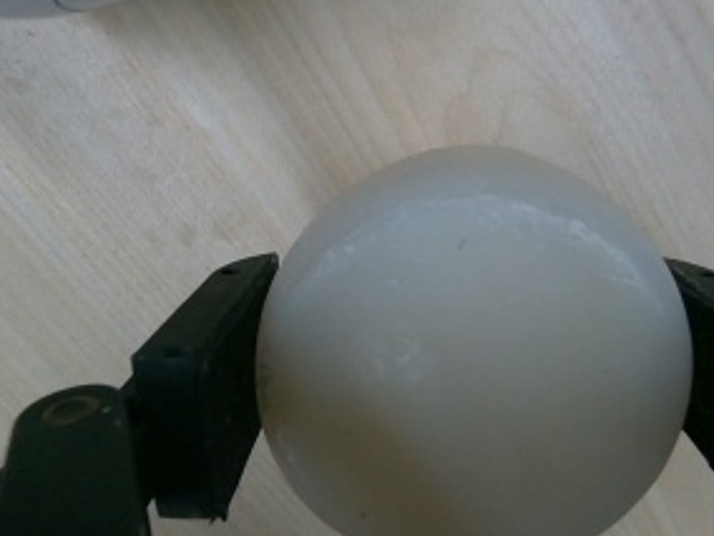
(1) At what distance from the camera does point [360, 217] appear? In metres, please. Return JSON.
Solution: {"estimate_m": 0.07}
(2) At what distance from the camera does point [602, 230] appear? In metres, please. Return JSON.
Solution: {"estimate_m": 0.07}
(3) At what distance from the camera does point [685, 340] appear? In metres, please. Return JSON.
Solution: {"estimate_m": 0.07}
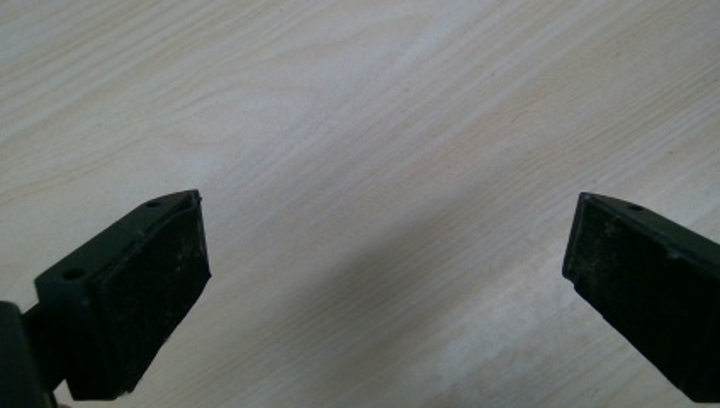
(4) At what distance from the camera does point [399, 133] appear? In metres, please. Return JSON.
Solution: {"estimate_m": 0.15}
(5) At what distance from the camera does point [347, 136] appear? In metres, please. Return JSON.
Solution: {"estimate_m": 0.15}
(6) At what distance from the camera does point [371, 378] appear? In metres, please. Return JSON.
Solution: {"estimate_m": 0.14}
